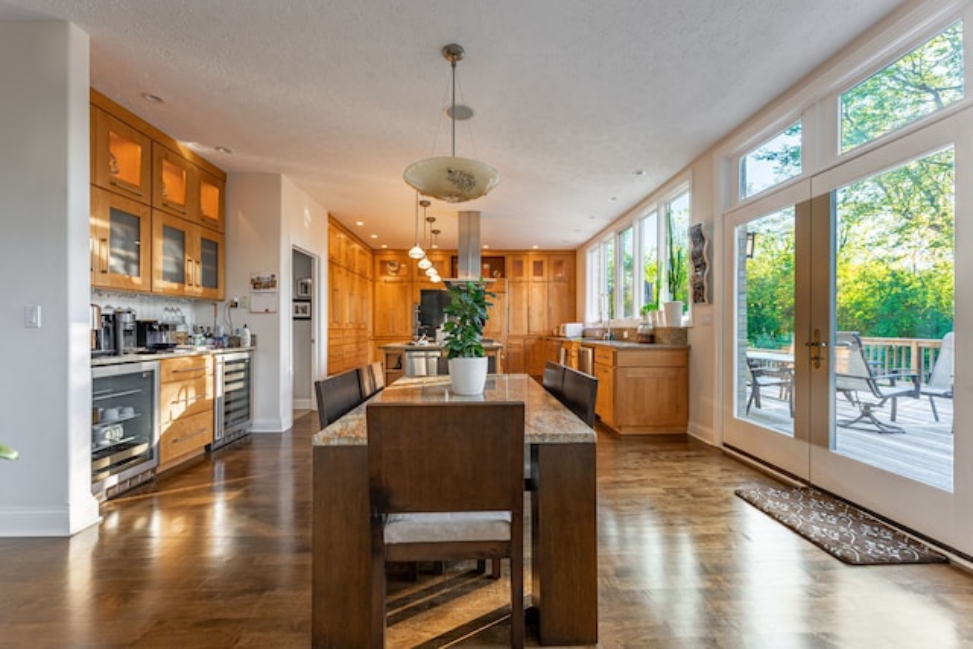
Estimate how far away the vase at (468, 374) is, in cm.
194.3
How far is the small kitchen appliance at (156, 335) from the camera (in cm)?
363.9
